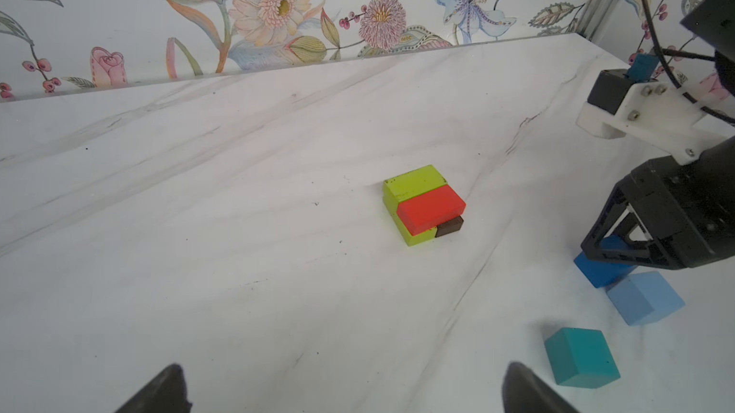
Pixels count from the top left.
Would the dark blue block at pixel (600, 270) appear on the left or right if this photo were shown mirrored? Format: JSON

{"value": "left"}

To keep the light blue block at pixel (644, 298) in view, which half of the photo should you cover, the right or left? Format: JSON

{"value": "left"}

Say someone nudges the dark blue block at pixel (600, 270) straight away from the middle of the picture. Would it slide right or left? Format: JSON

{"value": "right"}

